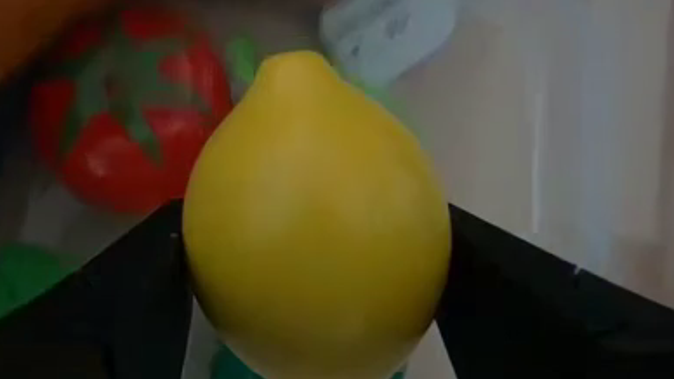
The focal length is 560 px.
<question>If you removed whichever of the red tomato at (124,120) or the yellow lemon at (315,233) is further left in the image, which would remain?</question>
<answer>The yellow lemon.</answer>
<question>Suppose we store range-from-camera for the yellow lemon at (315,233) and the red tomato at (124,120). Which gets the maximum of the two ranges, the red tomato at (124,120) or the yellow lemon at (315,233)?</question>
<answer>The red tomato.</answer>
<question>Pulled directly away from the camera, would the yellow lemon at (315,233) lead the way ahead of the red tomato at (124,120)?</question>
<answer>No.</answer>
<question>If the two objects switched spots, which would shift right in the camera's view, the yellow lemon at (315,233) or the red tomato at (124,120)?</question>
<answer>The red tomato.</answer>
